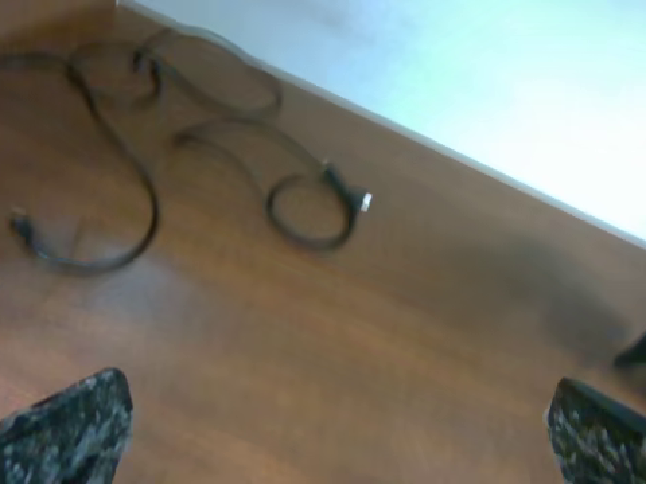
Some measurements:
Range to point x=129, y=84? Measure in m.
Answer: 0.659
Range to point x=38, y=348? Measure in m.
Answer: 0.373
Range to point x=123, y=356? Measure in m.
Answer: 0.389
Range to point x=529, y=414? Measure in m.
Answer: 0.477
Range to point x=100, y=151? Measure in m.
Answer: 0.546
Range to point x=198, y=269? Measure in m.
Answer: 0.474
